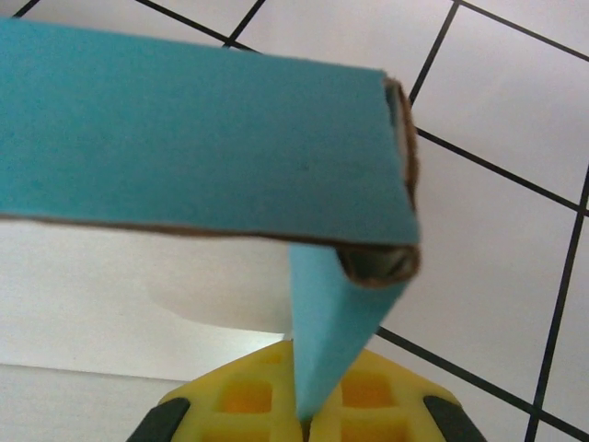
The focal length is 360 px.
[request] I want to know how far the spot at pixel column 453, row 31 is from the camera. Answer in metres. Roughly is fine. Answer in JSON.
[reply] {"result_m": 0.21}
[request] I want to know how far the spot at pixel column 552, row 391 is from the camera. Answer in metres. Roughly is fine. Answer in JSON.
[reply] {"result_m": 0.15}
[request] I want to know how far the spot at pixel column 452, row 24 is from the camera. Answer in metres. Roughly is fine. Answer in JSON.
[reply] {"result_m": 0.21}
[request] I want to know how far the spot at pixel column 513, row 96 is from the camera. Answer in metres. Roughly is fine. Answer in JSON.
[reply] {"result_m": 0.20}
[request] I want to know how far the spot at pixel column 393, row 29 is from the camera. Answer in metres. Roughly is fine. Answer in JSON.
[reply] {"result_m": 0.21}
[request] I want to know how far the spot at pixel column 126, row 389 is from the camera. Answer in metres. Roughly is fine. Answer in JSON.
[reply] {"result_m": 0.14}
